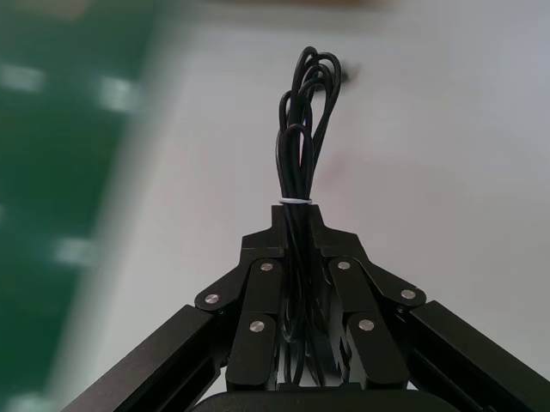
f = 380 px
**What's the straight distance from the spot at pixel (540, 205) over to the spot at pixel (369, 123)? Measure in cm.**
My estimate is 14 cm.

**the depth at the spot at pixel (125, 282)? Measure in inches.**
That's 14 in.

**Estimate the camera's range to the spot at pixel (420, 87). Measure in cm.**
Somewhere near 31 cm.

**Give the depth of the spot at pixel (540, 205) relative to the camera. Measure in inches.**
10 in from the camera.

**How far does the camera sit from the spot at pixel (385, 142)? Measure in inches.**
About 12 in from the camera.

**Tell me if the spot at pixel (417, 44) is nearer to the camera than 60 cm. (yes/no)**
Yes

